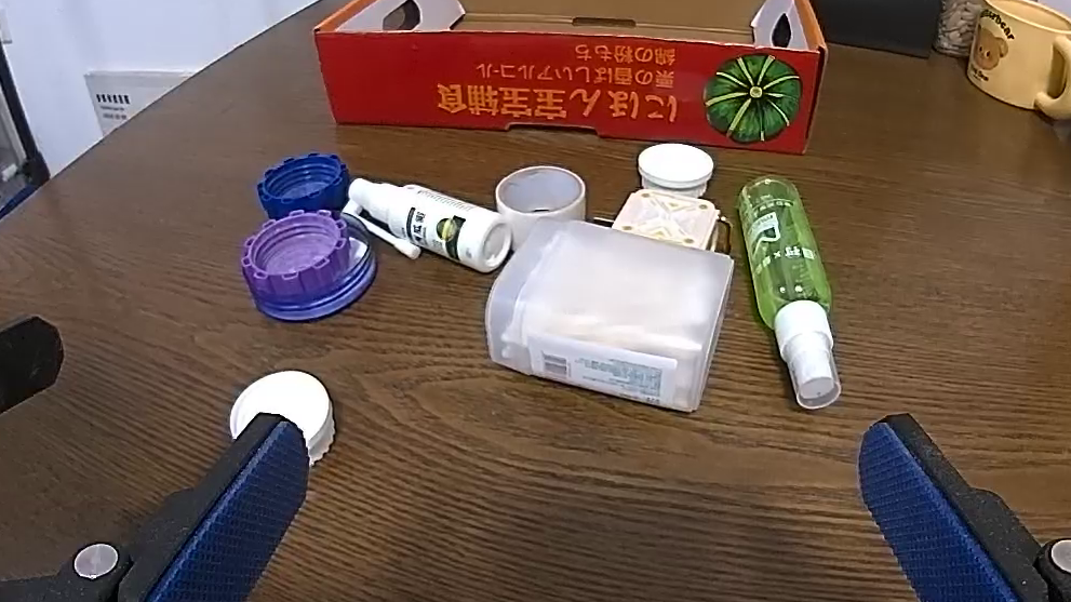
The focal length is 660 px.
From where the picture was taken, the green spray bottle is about 10.5 in away.
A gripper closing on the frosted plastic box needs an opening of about 3.2 in.
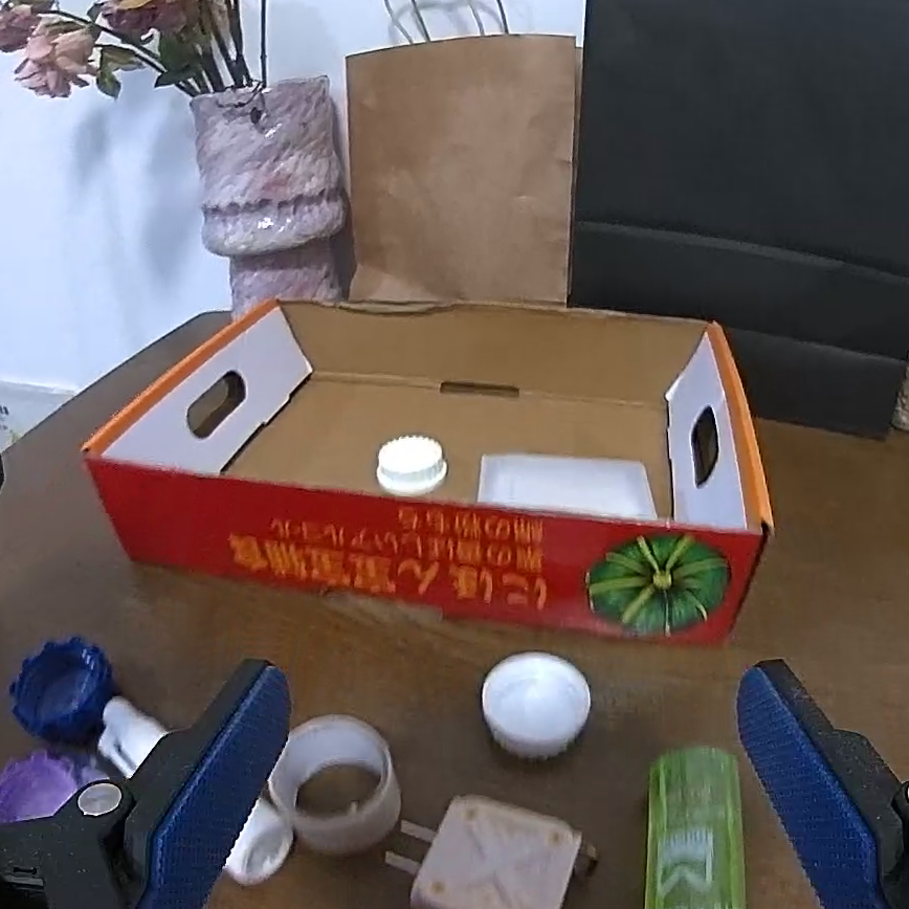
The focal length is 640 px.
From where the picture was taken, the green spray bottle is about 6.4 in away.
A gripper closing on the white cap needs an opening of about 1.6 in.
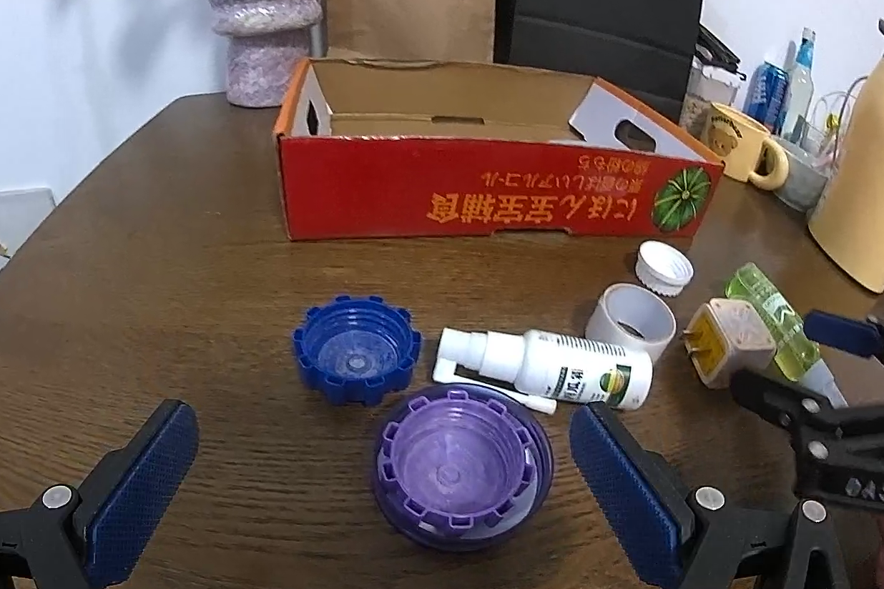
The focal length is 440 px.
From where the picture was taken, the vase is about 15.4 in away.
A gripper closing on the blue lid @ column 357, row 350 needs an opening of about 2.1 in.
